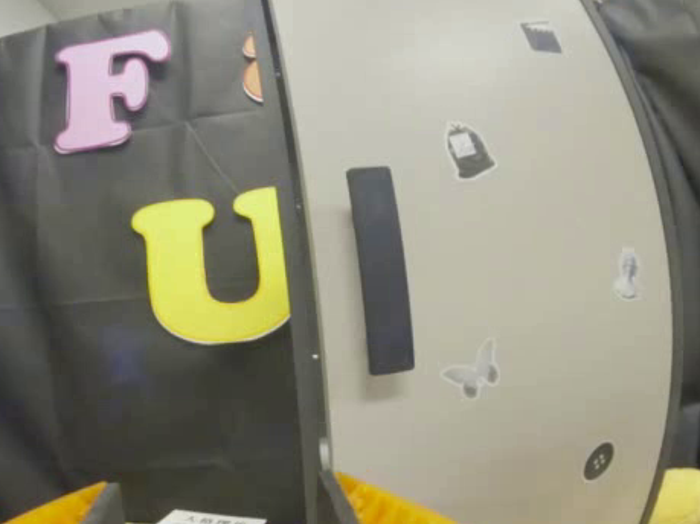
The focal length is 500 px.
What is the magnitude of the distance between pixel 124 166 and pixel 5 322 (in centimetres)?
41.1

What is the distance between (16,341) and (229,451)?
1.571 feet

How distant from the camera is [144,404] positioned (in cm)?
80.6

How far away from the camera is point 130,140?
82.3 centimetres

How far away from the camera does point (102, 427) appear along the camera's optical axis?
779 mm

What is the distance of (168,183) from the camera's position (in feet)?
2.758

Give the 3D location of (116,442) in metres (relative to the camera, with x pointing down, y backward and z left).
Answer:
(0.400, -0.789, 0.419)

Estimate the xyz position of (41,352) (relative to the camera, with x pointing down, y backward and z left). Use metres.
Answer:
(0.199, -0.749, 0.552)

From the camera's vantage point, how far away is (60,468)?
0.743m

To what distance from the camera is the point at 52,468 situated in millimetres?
739

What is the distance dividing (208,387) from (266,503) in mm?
327

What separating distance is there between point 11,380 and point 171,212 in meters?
0.483

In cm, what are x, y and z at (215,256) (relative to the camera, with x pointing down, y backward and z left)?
(-1.1, -87.5, 24.7)

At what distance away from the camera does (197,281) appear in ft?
2.810

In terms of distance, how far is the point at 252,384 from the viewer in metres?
0.885

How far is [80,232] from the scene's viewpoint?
78.2 cm

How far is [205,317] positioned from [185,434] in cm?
26.4

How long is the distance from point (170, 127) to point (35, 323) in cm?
50.0
